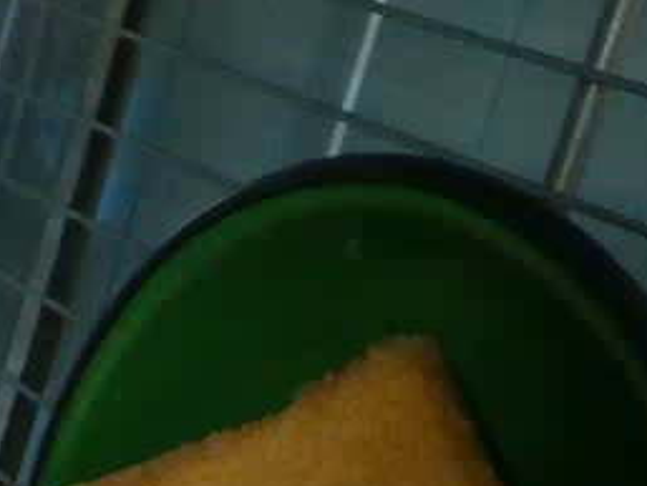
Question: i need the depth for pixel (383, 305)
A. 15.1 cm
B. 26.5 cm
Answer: B

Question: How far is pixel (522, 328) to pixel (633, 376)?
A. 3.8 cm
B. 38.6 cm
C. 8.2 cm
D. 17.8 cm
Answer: A

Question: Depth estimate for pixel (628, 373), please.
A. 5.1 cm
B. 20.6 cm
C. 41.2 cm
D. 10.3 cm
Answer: B

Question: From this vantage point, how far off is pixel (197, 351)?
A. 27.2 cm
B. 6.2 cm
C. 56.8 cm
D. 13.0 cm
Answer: A

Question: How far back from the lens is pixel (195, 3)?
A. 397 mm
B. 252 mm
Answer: A

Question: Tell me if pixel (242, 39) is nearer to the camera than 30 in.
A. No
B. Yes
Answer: B

